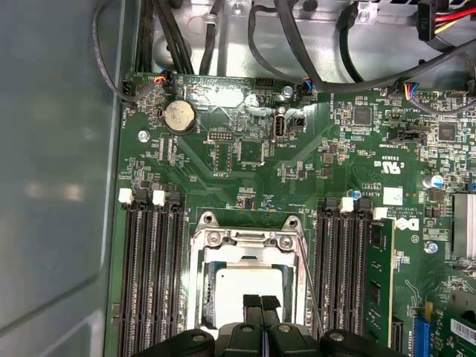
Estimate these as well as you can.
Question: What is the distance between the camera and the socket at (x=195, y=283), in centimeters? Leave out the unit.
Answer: 19.1

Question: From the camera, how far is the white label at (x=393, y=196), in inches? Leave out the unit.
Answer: 7.7

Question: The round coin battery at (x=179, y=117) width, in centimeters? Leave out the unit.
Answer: 2.2

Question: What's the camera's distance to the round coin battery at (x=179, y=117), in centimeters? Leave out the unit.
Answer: 19.1

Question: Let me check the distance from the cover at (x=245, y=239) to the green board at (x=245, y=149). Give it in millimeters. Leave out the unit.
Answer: 59

